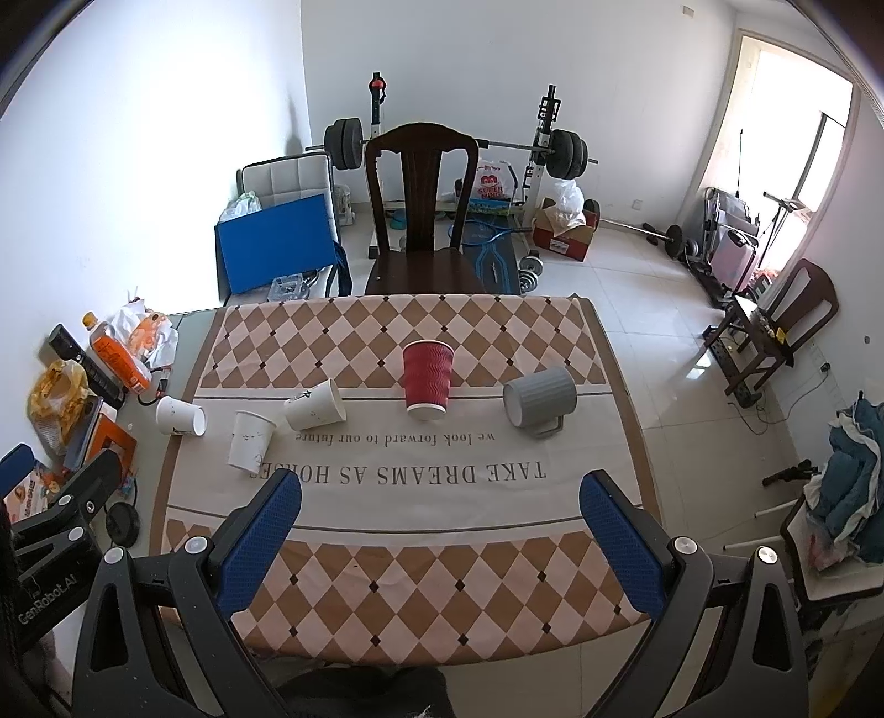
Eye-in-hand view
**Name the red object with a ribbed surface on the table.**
It is a paper cup.

**Along the viewing direction, how far away is the grey mug at (539, 398), in inches? Roughly is fine.**
21

**The red ribbed paper cup at (427, 377) — how wide is it in reality, in inches? Roughly is fine.**
3

**What is the real-world size of the red ribbed paper cup at (427, 377) at its longest, in inches? Roughly is fine.**
5

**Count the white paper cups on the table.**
Three white paper cups

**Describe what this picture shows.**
Two gripper arms reach toward a table with a diamond-patterned cloth holding several cups, in a room with wooden chairs and weightlifting equipment.

